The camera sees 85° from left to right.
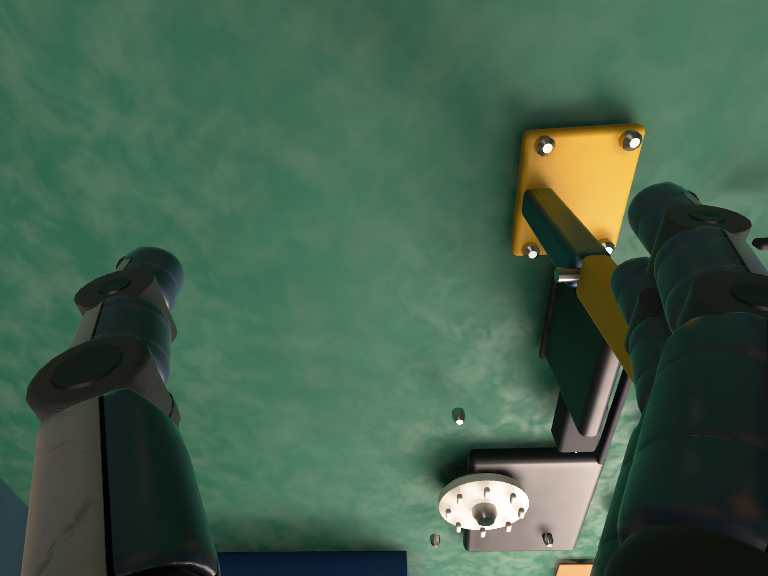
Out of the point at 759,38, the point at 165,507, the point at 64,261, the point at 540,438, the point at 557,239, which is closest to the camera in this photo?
the point at 165,507

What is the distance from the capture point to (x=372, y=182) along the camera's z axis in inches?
15.80

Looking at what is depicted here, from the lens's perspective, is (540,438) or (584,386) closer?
(584,386)

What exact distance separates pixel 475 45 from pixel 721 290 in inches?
13.09

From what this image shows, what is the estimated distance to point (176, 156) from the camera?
39.2 centimetres

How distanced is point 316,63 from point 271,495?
0.643m

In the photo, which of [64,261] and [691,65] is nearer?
[691,65]

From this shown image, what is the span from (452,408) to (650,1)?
1.534 feet

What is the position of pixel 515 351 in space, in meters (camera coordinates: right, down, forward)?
(0.160, 0.077, 0.512)

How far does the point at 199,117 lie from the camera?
0.373 meters

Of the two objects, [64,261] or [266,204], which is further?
[64,261]

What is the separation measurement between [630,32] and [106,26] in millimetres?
415

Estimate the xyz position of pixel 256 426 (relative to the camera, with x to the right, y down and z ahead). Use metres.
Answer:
(-0.181, 0.197, 0.600)

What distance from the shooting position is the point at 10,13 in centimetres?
33.4

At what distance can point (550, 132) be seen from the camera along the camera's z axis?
356mm

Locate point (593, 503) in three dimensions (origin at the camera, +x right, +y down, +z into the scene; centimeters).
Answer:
(34.0, 34.9, 68.3)

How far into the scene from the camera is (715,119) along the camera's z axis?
0.363 metres

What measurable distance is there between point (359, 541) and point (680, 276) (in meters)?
0.835

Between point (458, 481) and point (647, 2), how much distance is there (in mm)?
570

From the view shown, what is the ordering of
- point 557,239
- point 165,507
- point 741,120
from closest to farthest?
1. point 165,507
2. point 557,239
3. point 741,120

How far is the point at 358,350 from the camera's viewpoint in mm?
517

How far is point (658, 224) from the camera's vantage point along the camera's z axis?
10.2 cm

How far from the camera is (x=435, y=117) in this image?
368mm
